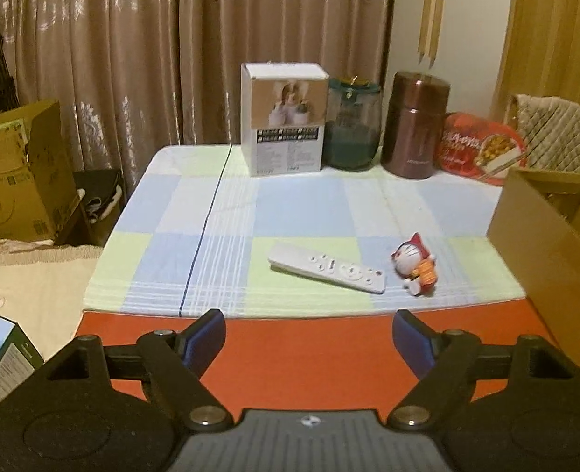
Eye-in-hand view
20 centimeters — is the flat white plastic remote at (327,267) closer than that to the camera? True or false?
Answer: False.
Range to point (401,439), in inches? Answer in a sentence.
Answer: The range from the camera to point (401,439) is 2.1 inches.
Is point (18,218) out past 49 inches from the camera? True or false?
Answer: False.
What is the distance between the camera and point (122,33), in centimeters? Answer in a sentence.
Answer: The estimated depth of point (122,33) from the camera is 118.1 centimeters.
